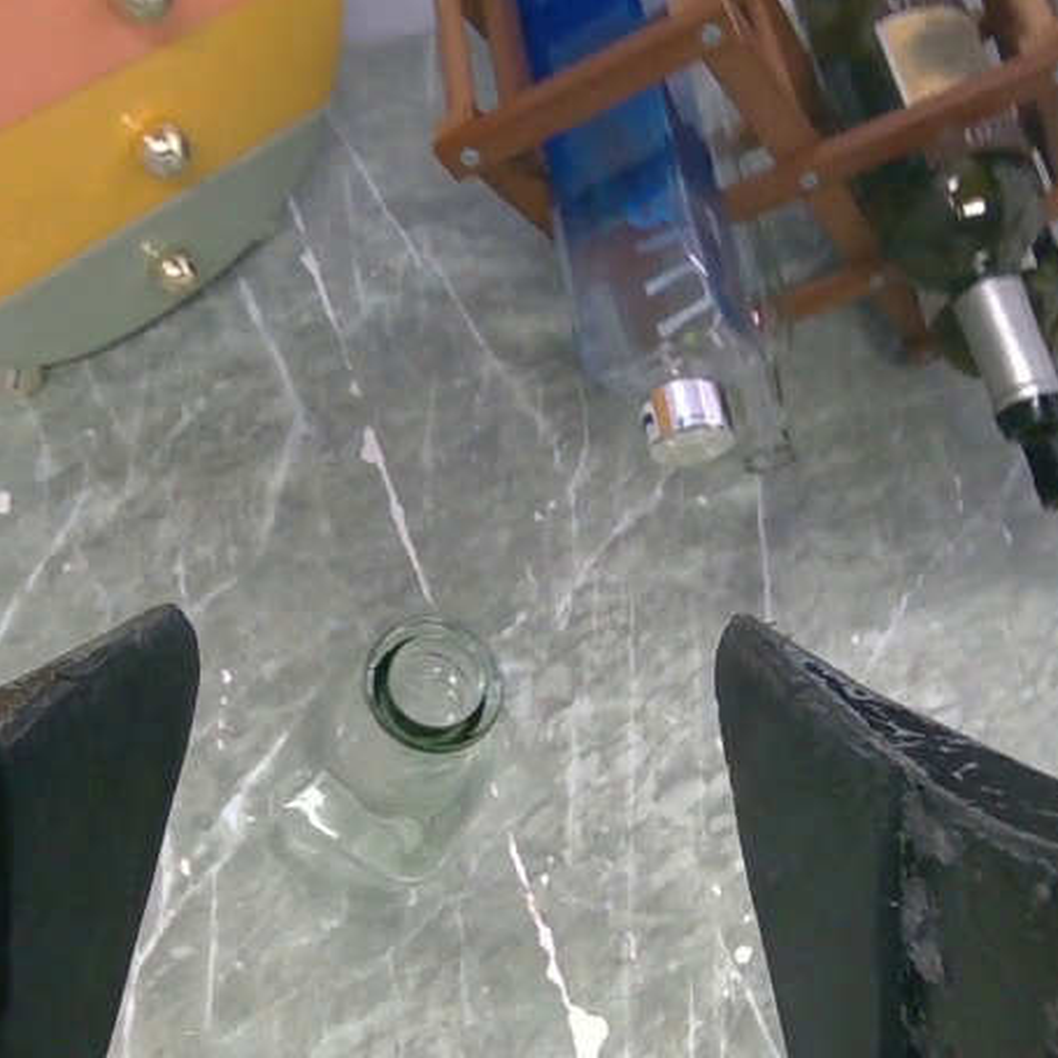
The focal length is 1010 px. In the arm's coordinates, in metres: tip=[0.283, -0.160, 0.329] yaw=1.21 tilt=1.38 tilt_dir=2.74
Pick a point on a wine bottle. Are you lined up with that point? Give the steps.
Wine bottle: pixel (952, 203)
Where the gripper would land if it went straight down: (312, 885)
Offset right in the image ~ 0.242 m
Offset up in the image ~ 0.274 m
Image right, in the arm's axes = (cos(yaw), sin(yaw)) = (cos(1.21), sin(1.21)) = (0.353, 0.936)
Image up, in the arm's axes = (-sin(yaw), cos(yaw)) = (-0.936, 0.353)
Move = offset right * image right + offset up * image up = 0.242 * (0.353, 0.936) + 0.274 * (-0.936, 0.353) = (-0.171, 0.323) m
Target = tip + move = (0.283, -0.160) + (-0.171, 0.323) = (0.112, 0.163) m
Distance to move = sqrt((-0.171)**2 + 0.323**2) = 0.365 m
Lined up (within 0.02 m)? 0.365 >= 0.02, so no
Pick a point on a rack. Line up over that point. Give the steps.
Rack: pixel (726, 29)
Where the gripper would land if it went straight down: (312, 885)
Offset right in the image ~ 0.107 m
Offset up in the image ~ 0.270 m
Image right, in the arm's axes = (cos(yaw), sin(yaw)) = (cos(1.21), sin(1.21)) = (0.353, 0.936)
Image up, in the arm's axes = (-sin(yaw), cos(yaw)) = (-0.936, 0.353)
Move = offset right * image right + offset up * image up = 0.107 * (0.353, 0.936) + 0.270 * (-0.936, 0.353) = (-0.215, 0.195) m
Target = tip + move = (0.283, -0.160) + (-0.215, 0.195) = (0.068, 0.035) m
Distance to move = sqrt((-0.215)**2 + 0.195**2) = 0.290 m
Lined up before the move (within 0.02 m)? 0.290 >= 0.02, so no
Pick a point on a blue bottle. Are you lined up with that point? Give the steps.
Blue bottle: pixel (666, 319)
Where the gripper would land if it went straight down: (312, 885)
Offset right in the image ~ 0.105 m
Offset up in the image ~ 0.189 m
Image right, in the arm's axes = (cos(yaw), sin(yaw)) = (cos(1.21), sin(1.21)) = (0.353, 0.936)
Image up, in the arm's axes = (-sin(yaw), cos(yaw)) = (-0.936, 0.353)
Move = offset right * image right + offset up * image up = 0.105 * (0.353, 0.936) + 0.189 * (-0.936, 0.353) = (-0.140, 0.165) m
Target = tip + move = (0.283, -0.160) + (-0.140, 0.165) = (0.143, 0.005) m
Distance to move = sqrt((-0.140)**2 + 0.165**2) = 0.216 m
Lined up (within 0.02 m)? 0.216 >= 0.02, so no
